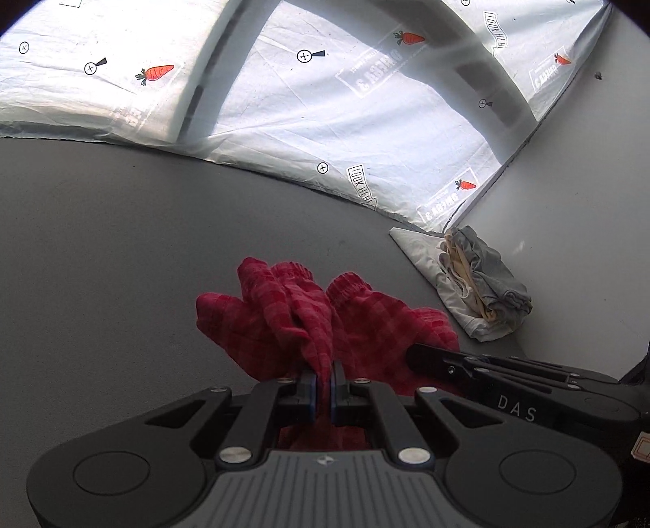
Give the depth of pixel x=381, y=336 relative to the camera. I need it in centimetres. 19.7
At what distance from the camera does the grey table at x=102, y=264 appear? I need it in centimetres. 27.4
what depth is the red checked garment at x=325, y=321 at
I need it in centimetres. 15.2
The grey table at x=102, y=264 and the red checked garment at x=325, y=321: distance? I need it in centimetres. 28.3
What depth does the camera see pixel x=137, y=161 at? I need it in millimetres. 428
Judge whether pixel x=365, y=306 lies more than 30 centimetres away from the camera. No.
